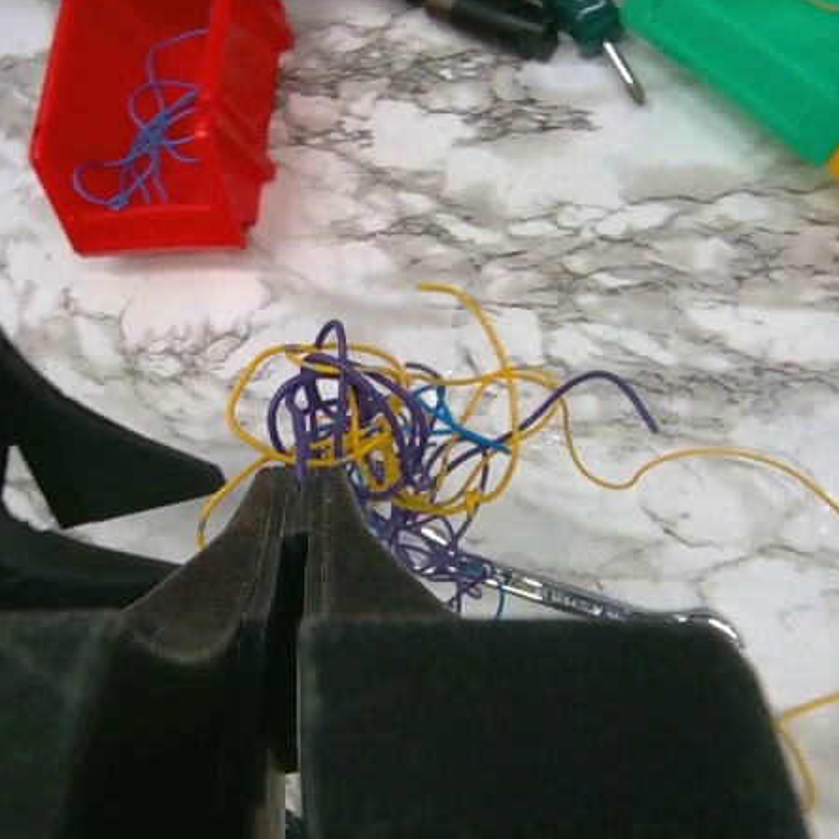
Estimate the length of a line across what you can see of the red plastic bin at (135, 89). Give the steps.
Real size ≈ 13.0 cm
Edges: (47, 77), (271, 109)
Size in the image = √((271 - 47)² + (109 - 77)²) = 226 px
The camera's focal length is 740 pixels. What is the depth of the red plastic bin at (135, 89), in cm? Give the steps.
Depth = focal length × real size / size in the image = 740 × 13.0 / 226 = 42.6 cm
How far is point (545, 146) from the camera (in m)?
0.385
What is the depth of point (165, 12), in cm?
47.7
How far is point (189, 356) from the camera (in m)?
0.444
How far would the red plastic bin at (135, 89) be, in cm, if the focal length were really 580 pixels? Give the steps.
Depth = focal length × real size / size in the image = 580 × 13.0 / 226 = 33.4 cm
